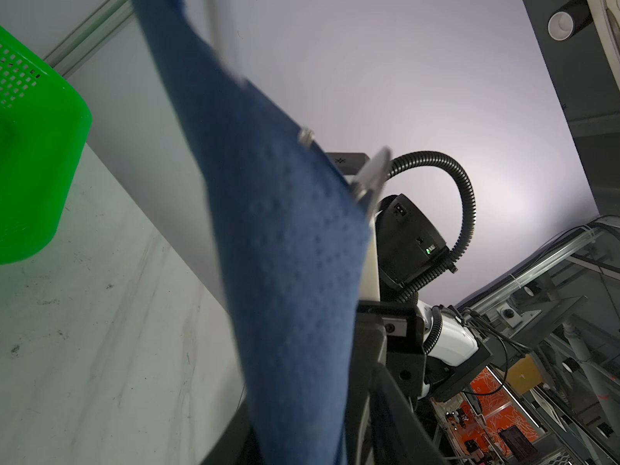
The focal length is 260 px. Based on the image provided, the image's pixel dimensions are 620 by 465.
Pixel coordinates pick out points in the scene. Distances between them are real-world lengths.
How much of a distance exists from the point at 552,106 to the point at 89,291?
0.983 m

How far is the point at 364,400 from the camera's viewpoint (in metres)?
0.108

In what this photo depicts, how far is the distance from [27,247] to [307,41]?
1.874ft

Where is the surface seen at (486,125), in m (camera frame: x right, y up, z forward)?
(0.427, 0.240, 0.600)

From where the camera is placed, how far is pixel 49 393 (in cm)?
30.0

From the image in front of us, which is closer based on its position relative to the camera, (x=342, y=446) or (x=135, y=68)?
(x=342, y=446)

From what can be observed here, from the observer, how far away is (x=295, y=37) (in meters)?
0.570

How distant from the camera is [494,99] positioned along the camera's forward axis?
584mm

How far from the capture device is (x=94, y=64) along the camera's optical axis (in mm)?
601

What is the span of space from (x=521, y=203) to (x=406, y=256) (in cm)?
65.4

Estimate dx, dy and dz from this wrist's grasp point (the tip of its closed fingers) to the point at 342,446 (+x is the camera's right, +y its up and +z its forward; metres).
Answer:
(0.003, -0.003, -0.025)

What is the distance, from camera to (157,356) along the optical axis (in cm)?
43.0

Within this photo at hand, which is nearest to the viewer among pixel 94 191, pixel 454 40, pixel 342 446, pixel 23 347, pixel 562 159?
pixel 342 446

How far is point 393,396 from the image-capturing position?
74 millimetres

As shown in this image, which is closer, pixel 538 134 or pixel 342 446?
pixel 342 446

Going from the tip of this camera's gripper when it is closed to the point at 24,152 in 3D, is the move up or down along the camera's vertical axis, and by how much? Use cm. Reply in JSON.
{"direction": "up", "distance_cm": 15.6}

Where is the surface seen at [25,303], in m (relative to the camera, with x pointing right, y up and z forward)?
(-0.329, -0.078, 0.328)

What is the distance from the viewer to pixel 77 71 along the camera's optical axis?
1.986 feet

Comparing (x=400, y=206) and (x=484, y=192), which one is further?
(x=484, y=192)

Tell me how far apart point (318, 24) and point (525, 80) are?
0.490 metres

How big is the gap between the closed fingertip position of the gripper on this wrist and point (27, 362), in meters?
0.375

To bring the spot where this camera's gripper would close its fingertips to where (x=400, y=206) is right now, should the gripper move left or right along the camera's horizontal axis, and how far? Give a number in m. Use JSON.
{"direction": "right", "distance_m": 0.065}

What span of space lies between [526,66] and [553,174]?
0.846 feet

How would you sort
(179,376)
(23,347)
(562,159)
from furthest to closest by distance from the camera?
1. (562,159)
2. (179,376)
3. (23,347)

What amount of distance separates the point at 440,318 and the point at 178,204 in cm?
62.7

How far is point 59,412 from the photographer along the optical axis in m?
0.297

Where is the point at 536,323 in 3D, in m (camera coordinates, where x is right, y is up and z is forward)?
(0.540, -0.202, 0.587)
